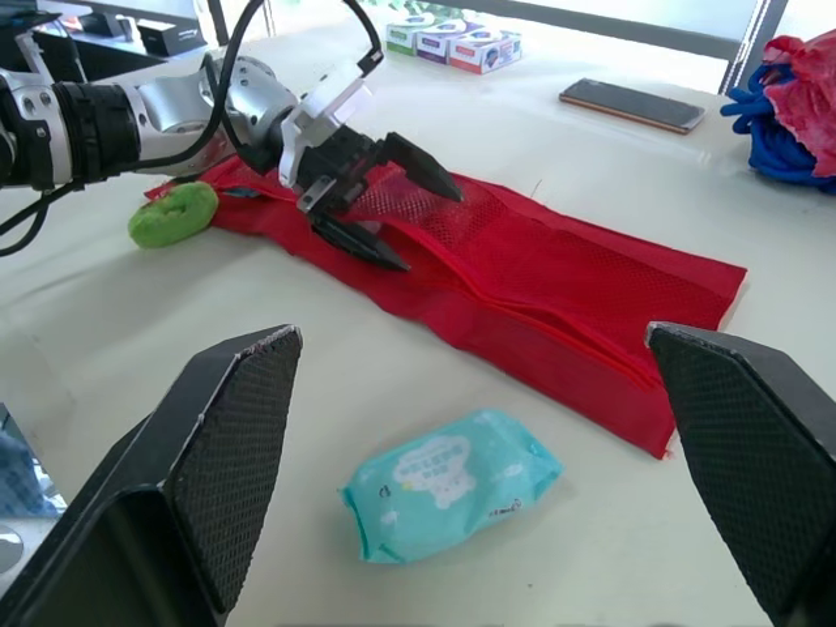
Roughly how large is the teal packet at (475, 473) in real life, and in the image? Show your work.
True size ≈ 9.4 cm
Edge pixels: (358, 527), (540, 444)
Size in the image = √((540 - 358)² + (527 - 444)²) = 200 px
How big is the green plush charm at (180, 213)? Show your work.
True size ≈ 7.4 cm
Edge pixels: (134, 241), (215, 192)
Size in the image = √((215 - 134)² + (241 - 192)²) = 95 px
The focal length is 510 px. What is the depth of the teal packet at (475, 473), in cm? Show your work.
Distance = focal length · true size / size in the image = 510 · 9.4 / 200 = 24.0 cm
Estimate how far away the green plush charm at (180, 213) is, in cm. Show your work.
Distance = focal length · true size / size in the image = 510 · 7.4 / 95 = 39.7 cm
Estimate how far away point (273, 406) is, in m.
0.086
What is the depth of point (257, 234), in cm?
41.4
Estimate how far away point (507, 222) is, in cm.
40.4
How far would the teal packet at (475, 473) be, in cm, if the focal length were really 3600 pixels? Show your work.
Distance = focal length · true size / size in the image = 3600 · 9.4 / 200 = 169.2 cm
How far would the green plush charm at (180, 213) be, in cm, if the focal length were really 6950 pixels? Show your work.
Distance = focal length · true size / size in the image = 6950 · 7.4 / 95 = 541.4 cm
